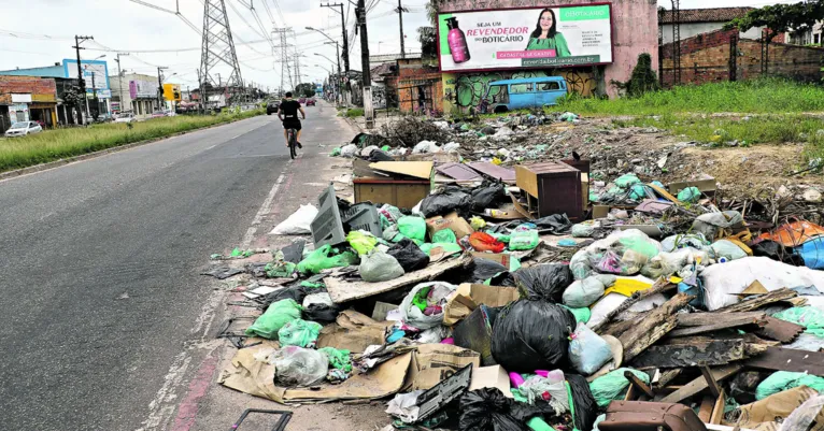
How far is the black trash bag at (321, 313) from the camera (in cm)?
507.4
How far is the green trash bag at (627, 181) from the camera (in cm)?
920.3
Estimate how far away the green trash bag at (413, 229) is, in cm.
714.1
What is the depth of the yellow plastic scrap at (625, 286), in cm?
474.6
